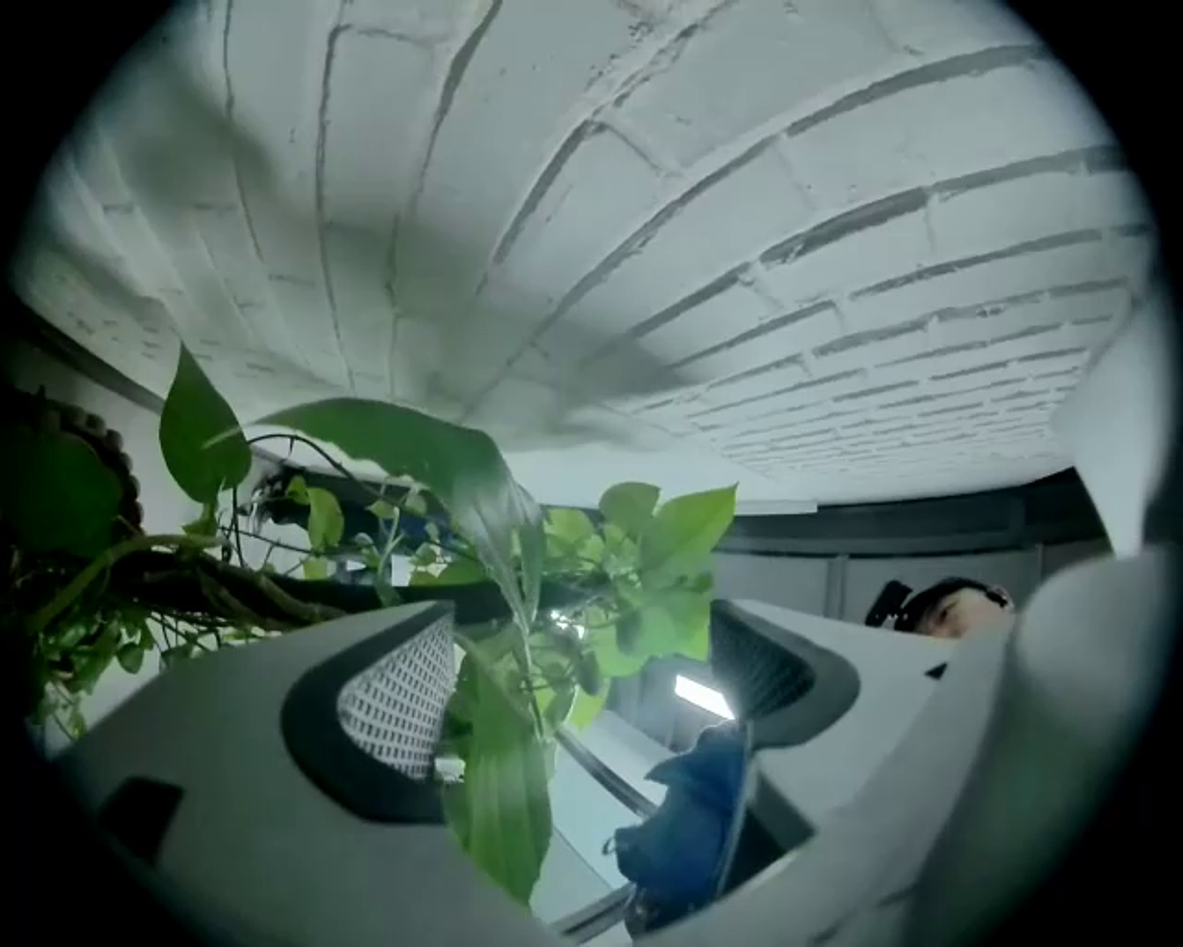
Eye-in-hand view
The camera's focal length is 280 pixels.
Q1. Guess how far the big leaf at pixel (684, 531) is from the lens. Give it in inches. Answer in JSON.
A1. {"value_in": 16.9}

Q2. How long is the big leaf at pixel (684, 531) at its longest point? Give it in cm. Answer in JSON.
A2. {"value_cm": 18.2}

